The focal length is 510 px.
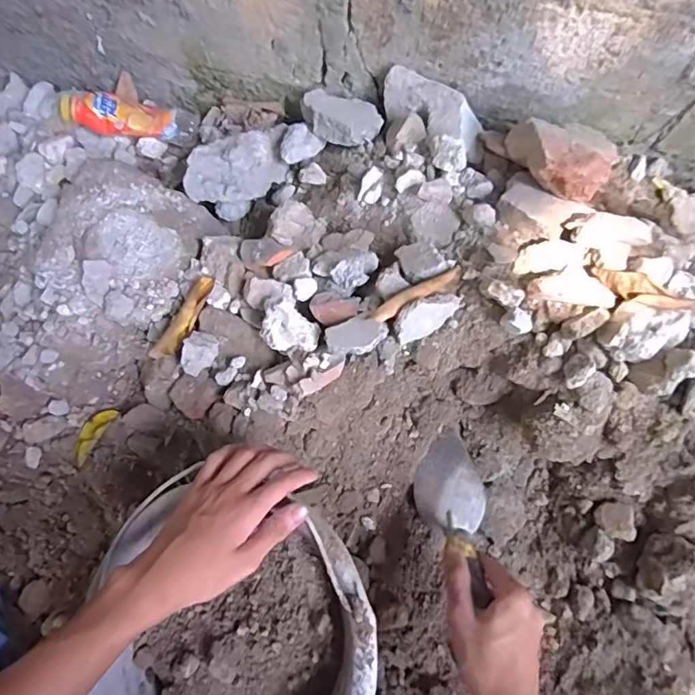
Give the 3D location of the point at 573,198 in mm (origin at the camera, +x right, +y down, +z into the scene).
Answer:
(232, -157, 559)

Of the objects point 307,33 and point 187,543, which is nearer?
point 187,543

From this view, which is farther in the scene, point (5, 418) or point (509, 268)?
point (5, 418)

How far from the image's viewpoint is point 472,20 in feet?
1.749

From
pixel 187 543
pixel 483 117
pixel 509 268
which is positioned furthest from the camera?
pixel 483 117

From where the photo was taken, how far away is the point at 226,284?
58.0cm

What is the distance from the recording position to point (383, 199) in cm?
60.9

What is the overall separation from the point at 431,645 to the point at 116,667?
0.308 metres

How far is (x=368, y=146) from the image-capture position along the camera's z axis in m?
0.643

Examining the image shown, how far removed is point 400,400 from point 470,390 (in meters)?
0.077

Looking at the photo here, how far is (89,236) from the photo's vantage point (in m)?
0.587

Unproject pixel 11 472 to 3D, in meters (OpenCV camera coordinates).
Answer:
(-0.429, 0.159, 0.617)

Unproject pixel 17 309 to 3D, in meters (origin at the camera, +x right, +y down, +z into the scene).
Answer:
(-0.422, -0.049, 0.610)

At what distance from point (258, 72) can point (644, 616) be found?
74.8 cm

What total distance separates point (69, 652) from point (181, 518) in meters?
0.115

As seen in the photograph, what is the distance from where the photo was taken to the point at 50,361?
1.918 feet

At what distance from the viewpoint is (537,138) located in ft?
1.808

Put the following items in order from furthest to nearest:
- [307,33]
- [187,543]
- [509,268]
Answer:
[307,33] → [509,268] → [187,543]

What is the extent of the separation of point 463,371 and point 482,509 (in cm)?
14.7

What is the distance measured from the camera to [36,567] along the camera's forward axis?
2.022ft

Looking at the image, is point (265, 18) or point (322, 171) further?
point (322, 171)

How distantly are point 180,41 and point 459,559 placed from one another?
68.3 centimetres

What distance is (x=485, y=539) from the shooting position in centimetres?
59.9
